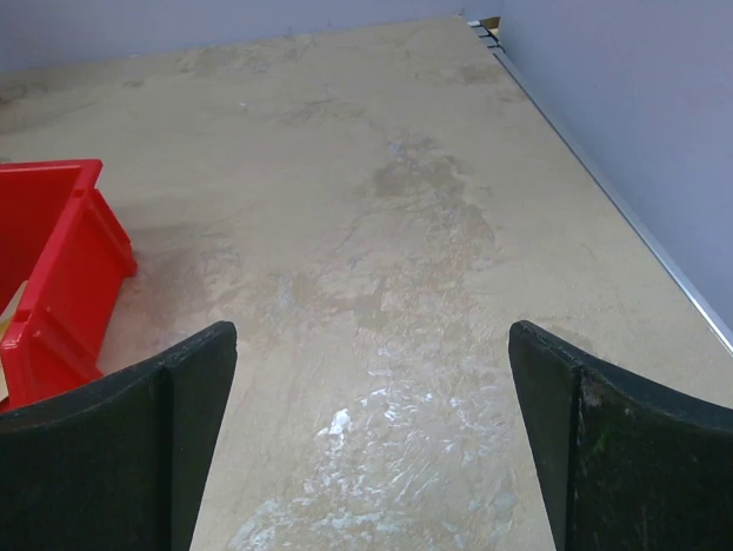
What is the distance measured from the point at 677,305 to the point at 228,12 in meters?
0.556

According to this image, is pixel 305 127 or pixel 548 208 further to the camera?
pixel 305 127

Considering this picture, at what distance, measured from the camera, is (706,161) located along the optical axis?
321 mm

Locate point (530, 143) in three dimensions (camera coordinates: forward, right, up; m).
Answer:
(0.423, 0.151, 0.122)

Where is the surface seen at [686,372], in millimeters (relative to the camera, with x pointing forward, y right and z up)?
(276, 197, -60)

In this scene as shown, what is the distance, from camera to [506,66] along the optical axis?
535 mm

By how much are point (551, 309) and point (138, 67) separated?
0.523m

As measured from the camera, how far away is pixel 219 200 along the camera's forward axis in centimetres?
38.8

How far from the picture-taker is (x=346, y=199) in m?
0.381

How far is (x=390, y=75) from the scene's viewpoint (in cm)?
50.8

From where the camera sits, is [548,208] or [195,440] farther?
[548,208]

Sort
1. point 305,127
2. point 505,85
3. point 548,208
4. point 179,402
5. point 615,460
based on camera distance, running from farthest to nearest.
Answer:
1. point 505,85
2. point 305,127
3. point 548,208
4. point 179,402
5. point 615,460

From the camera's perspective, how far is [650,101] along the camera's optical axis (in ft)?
1.190

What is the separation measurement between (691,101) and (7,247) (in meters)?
0.501

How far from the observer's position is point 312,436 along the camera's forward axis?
0.260 m

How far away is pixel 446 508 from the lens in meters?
0.234

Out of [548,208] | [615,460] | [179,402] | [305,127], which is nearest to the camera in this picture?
[615,460]

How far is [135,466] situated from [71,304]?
21.5 centimetres

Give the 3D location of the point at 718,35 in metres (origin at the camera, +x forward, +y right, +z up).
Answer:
(0.298, 0.231, 0.157)

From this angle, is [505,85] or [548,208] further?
[505,85]

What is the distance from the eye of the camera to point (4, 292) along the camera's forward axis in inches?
12.79

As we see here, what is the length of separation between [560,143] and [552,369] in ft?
1.201

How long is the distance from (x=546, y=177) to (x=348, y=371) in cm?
24.3
